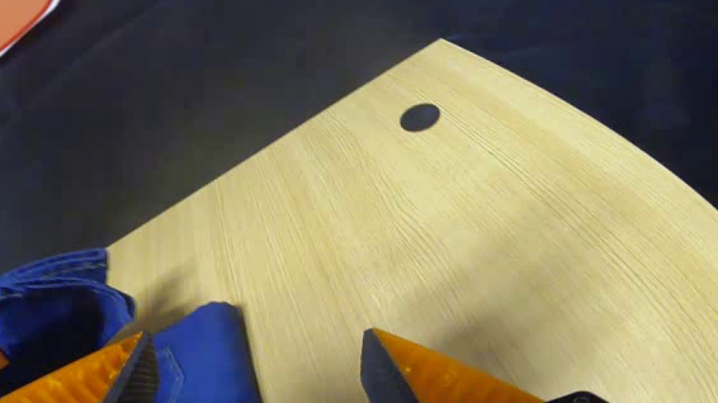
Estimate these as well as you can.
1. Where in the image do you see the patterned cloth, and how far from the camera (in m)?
I don't see any patterned cloth in this image.
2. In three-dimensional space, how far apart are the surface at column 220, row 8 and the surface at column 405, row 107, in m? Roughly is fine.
~0.28m
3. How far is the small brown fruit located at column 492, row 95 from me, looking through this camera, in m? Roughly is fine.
I can't tell, because I don't see any small brown fruit.
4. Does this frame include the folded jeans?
yes
